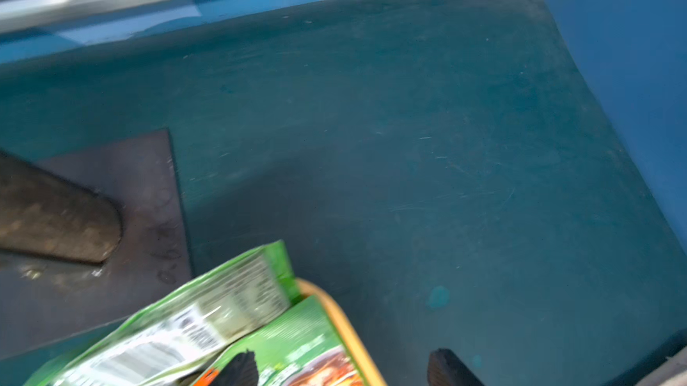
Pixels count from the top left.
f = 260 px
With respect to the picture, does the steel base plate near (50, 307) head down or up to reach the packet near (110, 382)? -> Down.
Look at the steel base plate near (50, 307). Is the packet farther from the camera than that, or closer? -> Closer.
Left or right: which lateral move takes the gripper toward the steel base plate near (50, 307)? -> Left.
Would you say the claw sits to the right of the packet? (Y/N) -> Y.
